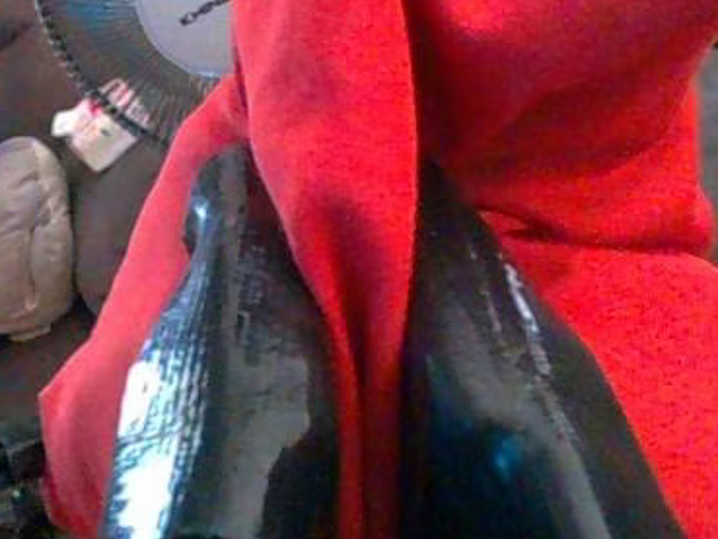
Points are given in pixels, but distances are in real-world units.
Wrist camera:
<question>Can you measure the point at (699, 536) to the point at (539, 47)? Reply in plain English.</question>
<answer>Roughly 0.050 meters.</answer>
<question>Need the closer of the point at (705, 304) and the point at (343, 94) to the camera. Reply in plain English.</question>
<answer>Going with the point at (343, 94).</answer>
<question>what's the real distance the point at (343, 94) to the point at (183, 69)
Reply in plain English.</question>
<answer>Straight line: 0.521 meters.</answer>
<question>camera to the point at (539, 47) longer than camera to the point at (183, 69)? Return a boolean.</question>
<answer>false</answer>
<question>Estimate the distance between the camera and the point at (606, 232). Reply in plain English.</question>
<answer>It's 0.096 meters away.</answer>
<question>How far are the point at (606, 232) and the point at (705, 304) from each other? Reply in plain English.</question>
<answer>I'd say 0.014 meters.</answer>
